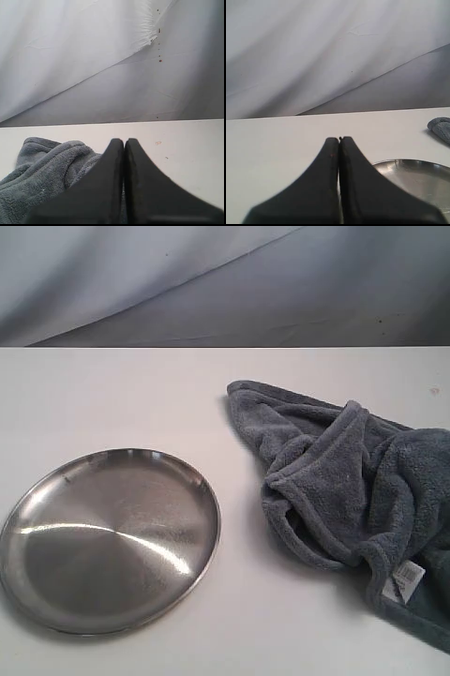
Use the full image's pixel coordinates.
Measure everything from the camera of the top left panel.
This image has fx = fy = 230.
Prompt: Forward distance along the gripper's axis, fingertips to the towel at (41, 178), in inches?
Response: roughly 7.9 inches

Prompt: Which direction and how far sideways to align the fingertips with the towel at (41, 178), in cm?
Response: left by 12.4 centimetres

